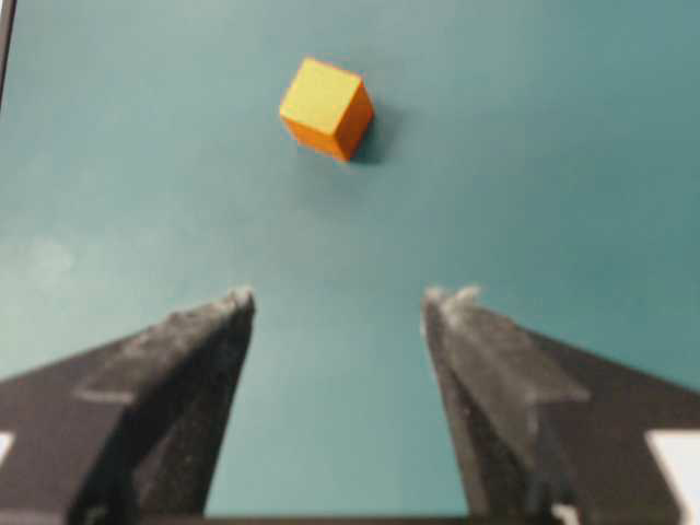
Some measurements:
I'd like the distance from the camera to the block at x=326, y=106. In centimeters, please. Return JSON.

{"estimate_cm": 25.3}

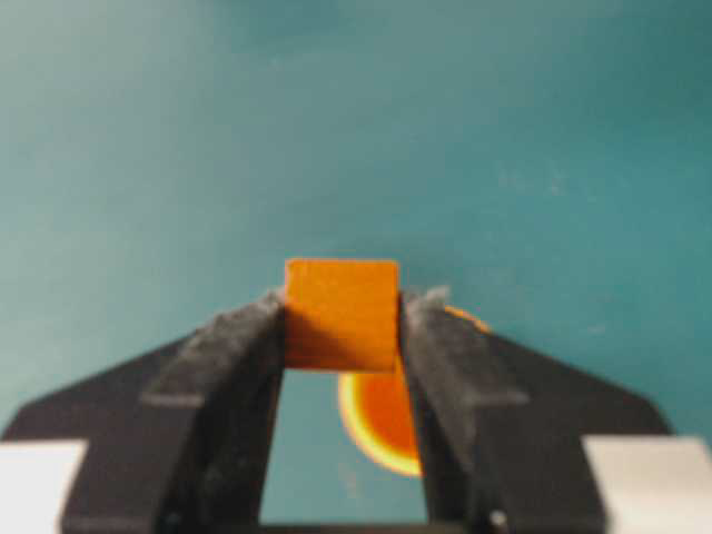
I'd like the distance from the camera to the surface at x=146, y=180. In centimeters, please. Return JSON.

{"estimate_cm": 34.1}

